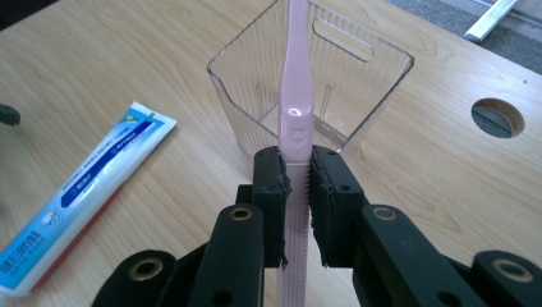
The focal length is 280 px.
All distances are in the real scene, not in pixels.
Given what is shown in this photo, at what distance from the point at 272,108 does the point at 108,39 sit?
9.86 inches

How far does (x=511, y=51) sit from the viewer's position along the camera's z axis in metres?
1.12

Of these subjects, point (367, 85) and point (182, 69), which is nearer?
point (367, 85)

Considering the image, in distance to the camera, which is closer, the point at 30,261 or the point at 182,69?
the point at 30,261

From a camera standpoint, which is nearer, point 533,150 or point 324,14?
point 324,14

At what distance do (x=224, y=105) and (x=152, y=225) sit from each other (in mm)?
129

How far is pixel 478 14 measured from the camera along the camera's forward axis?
4.015 ft

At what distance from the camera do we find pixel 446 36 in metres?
0.34

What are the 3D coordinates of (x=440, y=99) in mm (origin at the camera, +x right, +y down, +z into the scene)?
(183, -58, 298)

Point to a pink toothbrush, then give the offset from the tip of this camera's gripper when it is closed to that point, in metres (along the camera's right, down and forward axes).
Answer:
[297,115], offset (0.000, -0.019, -0.023)

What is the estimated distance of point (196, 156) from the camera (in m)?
0.28

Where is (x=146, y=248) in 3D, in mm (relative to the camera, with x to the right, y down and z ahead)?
(-109, 84, 242)

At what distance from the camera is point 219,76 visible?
0.670 feet

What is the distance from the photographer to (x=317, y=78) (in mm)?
252

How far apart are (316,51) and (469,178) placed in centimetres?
18.4

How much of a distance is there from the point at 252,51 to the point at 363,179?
0.15 meters

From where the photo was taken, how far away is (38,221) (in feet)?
0.73

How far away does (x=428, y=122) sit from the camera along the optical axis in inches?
11.25
